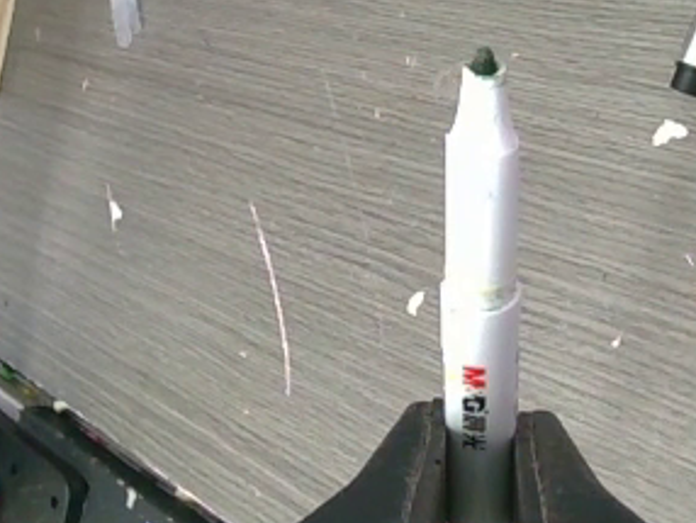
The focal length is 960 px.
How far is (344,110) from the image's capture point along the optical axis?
0.362 m

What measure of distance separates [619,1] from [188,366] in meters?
0.236

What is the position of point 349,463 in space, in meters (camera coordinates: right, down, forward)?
(0.001, 0.074, 0.349)

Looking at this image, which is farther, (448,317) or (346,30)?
(346,30)

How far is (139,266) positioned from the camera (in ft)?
1.470

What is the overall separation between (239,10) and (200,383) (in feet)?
0.508

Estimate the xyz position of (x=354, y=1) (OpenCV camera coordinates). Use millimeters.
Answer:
(3, -96, 362)

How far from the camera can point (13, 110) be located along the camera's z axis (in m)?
0.537

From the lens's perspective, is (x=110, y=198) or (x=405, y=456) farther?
(x=110, y=198)

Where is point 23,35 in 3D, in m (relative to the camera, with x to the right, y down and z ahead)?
(-0.166, -0.117, 0.534)

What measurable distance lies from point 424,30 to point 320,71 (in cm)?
5.2

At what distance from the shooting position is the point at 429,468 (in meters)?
0.112

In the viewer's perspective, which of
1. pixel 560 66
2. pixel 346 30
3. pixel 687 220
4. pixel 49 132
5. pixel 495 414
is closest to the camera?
pixel 495 414

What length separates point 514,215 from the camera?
0.358 feet

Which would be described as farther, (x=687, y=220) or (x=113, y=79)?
(x=113, y=79)

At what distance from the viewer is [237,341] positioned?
0.397 m

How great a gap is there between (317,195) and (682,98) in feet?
0.493

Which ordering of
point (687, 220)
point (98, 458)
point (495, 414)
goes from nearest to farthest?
point (495, 414)
point (687, 220)
point (98, 458)

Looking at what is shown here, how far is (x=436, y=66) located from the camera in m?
0.332

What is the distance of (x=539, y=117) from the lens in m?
0.300

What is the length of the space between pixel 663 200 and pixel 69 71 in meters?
0.333

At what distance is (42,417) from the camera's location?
49.2 centimetres

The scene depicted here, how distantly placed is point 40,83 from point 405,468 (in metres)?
0.453
